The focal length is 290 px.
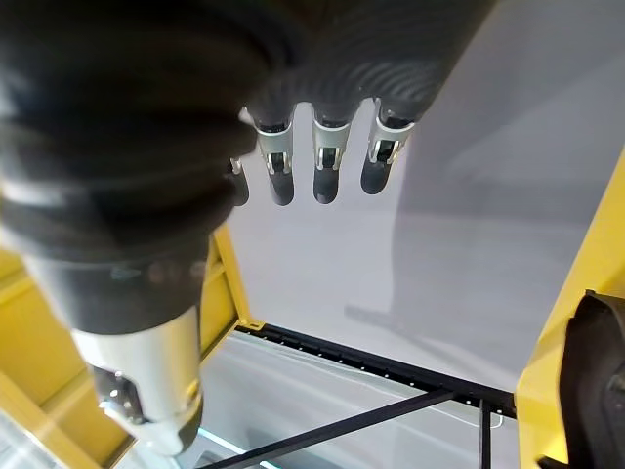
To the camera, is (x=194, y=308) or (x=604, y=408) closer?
(x=194, y=308)

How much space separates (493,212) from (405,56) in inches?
29.20

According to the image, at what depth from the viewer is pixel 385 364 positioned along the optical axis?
702 mm

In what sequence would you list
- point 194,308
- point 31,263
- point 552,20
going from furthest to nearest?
1. point 552,20
2. point 194,308
3. point 31,263

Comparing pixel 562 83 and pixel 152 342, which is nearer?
pixel 152 342

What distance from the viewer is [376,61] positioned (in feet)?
0.21

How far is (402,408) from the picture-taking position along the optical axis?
641 millimetres

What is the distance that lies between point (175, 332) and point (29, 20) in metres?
0.06

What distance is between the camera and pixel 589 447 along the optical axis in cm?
29.0

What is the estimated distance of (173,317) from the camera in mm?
67

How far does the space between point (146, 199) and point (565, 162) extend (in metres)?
0.76

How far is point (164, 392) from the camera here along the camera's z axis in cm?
7.7

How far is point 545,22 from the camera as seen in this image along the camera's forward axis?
1.626ft

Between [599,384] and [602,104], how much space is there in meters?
0.50

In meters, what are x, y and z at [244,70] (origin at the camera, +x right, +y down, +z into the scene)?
(-0.011, -0.031, 0.052)

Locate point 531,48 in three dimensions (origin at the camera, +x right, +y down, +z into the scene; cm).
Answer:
(40.4, -35.4, 52.1)

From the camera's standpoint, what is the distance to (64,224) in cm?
4.7

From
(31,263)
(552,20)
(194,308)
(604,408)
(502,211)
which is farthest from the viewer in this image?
(502,211)

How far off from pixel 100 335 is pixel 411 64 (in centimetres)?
8.9

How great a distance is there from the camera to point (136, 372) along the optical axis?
2.76 inches

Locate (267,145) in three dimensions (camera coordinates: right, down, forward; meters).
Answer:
(-0.016, -0.042, 0.121)

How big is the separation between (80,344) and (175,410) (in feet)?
0.11
